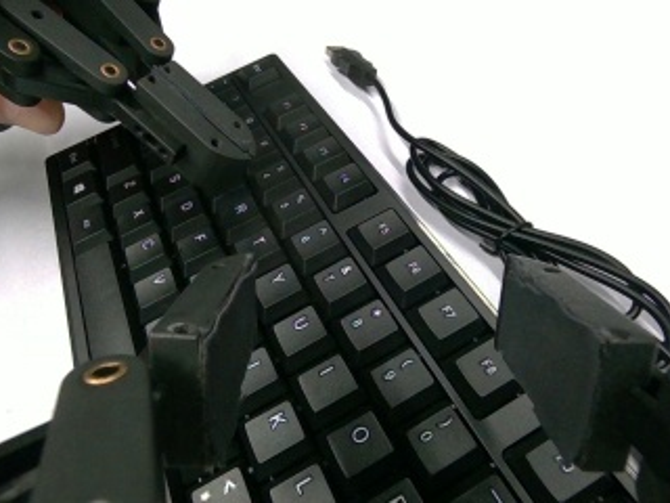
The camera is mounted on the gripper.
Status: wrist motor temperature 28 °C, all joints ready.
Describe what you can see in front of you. A black keyboard lies at an angle on a white surface, with a bundled black cable and its plug beside it. My open gripper jaws are in the lower part of the view. Another dark mechanical gripper reaches in over the keys from the upper left, with a bit of a person's finger showing at the edge.
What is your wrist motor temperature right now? 28 °C
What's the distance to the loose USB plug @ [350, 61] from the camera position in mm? about 240 mm
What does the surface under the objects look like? It is a plain, bright white surface.
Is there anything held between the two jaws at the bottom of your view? No, they're open
